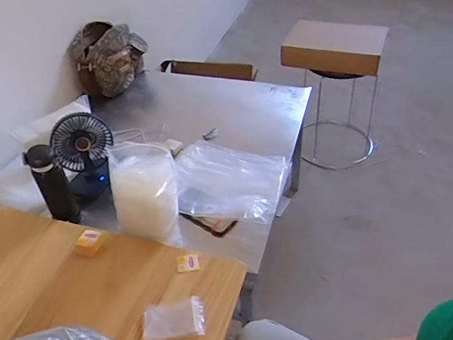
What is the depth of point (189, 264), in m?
0.83
